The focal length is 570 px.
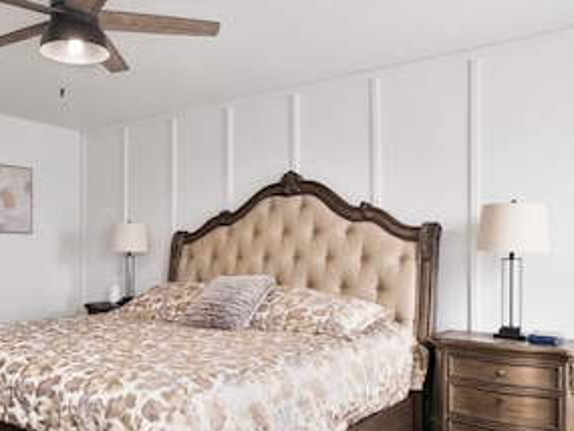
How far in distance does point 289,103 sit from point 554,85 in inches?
72.2

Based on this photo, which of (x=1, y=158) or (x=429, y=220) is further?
(x=1, y=158)

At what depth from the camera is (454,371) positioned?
334 centimetres

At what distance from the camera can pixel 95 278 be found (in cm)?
574

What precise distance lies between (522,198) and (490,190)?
0.63ft

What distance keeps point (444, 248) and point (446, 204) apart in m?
0.29

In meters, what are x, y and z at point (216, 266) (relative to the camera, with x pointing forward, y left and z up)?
(4.62, 0.59, -0.43)

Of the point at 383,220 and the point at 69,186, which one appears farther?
the point at 69,186

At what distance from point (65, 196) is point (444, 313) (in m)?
3.91

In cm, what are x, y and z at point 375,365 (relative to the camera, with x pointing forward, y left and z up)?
(312, -46, -81)

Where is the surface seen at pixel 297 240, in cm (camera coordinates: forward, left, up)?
(432, -5, -20)

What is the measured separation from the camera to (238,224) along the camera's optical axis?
4653 mm

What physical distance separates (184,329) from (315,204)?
57.0 inches

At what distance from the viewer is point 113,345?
270 cm

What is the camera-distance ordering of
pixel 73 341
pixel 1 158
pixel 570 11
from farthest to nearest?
pixel 1 158, pixel 570 11, pixel 73 341

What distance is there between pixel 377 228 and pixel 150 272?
91.2 inches

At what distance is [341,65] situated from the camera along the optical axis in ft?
13.6

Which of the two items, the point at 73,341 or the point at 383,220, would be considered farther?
the point at 383,220

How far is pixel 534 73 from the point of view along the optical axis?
374cm

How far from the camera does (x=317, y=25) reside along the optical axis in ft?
11.2

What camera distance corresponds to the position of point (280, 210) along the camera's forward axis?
14.7 feet

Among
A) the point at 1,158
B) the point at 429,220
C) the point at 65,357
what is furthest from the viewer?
the point at 1,158

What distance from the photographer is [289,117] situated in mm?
4621
